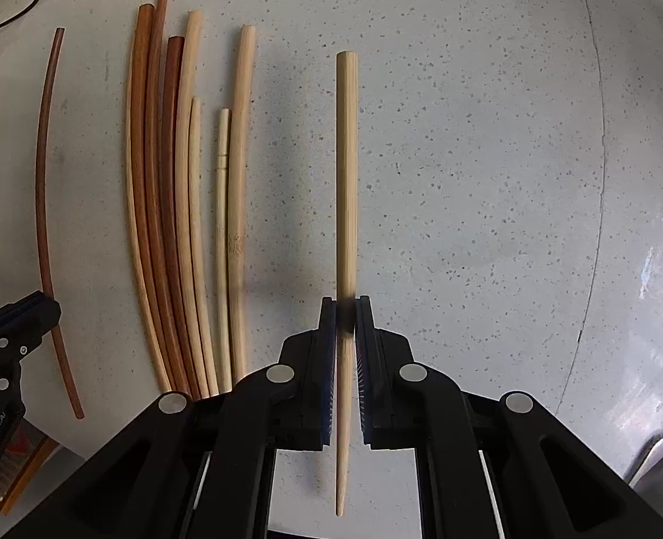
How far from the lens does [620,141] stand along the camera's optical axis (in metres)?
0.109

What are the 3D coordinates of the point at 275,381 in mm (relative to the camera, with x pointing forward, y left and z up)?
(79, 13, -27)

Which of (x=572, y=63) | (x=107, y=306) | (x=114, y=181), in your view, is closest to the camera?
(x=572, y=63)

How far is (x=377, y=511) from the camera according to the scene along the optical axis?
189 millimetres

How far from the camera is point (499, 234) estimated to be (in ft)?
0.430

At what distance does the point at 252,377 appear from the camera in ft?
0.263

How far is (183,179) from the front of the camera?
0.460ft

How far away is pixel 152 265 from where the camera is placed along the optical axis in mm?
157

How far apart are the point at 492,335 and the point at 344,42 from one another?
0.143 m

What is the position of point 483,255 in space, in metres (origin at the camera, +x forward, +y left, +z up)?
(0.134, -0.064, 0.005)

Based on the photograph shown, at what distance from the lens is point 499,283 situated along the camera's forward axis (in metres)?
0.137

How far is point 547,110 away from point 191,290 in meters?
0.180

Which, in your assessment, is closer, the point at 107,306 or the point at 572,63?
the point at 572,63

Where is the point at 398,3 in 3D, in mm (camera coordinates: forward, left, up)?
(110, -28, 109)

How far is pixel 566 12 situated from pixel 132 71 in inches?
8.41

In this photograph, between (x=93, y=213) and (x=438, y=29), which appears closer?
(x=438, y=29)

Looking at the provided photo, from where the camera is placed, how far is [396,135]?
4.98 inches

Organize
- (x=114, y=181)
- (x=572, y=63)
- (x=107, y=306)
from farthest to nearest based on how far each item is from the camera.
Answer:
1. (x=107, y=306)
2. (x=114, y=181)
3. (x=572, y=63)

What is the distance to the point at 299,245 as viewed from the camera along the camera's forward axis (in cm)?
14.5

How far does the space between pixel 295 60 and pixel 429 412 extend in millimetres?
134

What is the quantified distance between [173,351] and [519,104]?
0.202 meters

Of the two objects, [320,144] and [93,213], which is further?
[93,213]

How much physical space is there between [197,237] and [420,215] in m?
0.099
